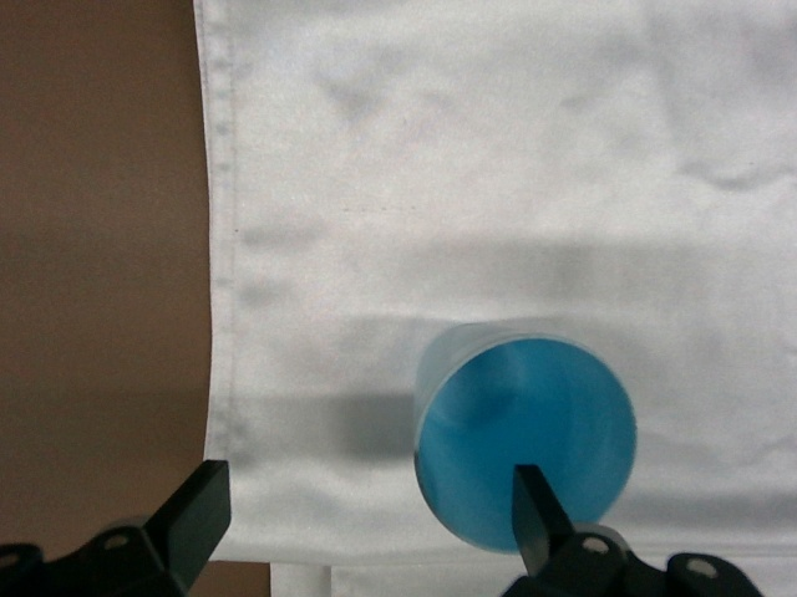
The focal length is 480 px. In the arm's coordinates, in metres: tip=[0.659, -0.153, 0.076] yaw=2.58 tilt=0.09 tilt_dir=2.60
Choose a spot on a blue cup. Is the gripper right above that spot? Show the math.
Blue cup: pixel (507, 398)
Where the gripper would land: (368, 419)
Error right in the image ≈ 0.069 m
Error up in the image ≈ 0.007 m
Image right, in the arm's axes = (cos(yaw), sin(yaw)) = (cos(2.58), sin(2.58)) = (-0.846, 0.533)
Image up, in the arm's axes = (-sin(yaw), cos(yaw)) = (-0.533, -0.846)
Move = error right × image right + error up × image up = 0.069 × (-0.846, 0.533) + 0.007 × (-0.533, -0.846) = (-0.062, 0.031) m
Goal = tip + move = (0.659, -0.153) + (-0.062, 0.031) = (0.597, -0.122) m
Distance to move = √((-0.062)² + 0.031²) = 0.069 m
Lined up (within 0.02 m)? 0.069 ≥ 0.02, so no
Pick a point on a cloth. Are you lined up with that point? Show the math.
Cloth: pixel (574, 168)
Where the gripper would land: (368, 419)
Error right in the image ≈ 0.102 m
Error up in the image ≈ 0.119 m
Image right, in the arm's axes = (cos(yaw), sin(yaw)) = (cos(2.58), sin(2.58)) = (-0.846, 0.533)
Image up, in the arm's axes = (-sin(yaw), cos(yaw)) = (-0.533, -0.846)
Move = error right × image right + error up × image up = 0.102 × (-0.846, 0.533) + 0.119 × (-0.533, -0.846) = (-0.150, -0.046) m
Goal = tip + move = (0.659, -0.153) + (-0.150, -0.046) = (0.509, -0.199) m
Distance to move = √((-0.150)² + (-0.046)²) = 0.157 m
Lined up (within 0.02 m)? 0.157 ≥ 0.02, so no
